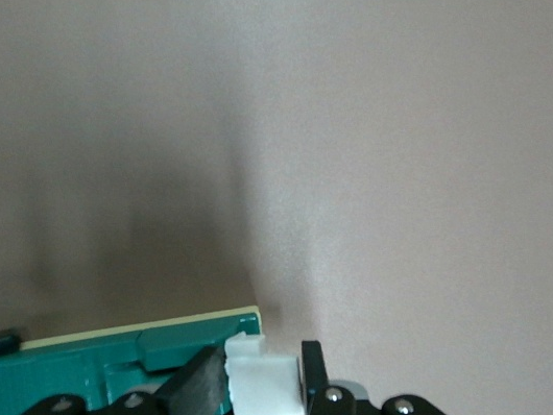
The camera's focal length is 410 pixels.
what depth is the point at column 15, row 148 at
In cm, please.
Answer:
19.3 cm
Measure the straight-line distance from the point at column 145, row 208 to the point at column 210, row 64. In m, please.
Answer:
0.079 m
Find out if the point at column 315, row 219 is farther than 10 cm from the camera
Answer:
yep
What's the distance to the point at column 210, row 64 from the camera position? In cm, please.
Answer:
20.6 cm
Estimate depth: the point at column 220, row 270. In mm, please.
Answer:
201 mm
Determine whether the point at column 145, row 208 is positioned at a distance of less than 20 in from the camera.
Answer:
yep
